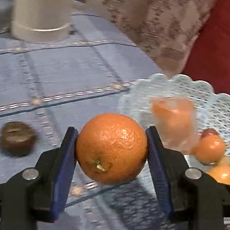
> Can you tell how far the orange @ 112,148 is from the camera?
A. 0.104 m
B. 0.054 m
A
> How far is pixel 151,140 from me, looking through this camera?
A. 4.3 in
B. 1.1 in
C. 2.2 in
A
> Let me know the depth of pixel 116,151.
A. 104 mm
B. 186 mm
A
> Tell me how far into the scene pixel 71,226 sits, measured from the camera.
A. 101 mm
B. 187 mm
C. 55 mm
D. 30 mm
B
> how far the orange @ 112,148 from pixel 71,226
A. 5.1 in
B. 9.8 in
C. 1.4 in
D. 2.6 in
A
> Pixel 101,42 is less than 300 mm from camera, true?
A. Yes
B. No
B
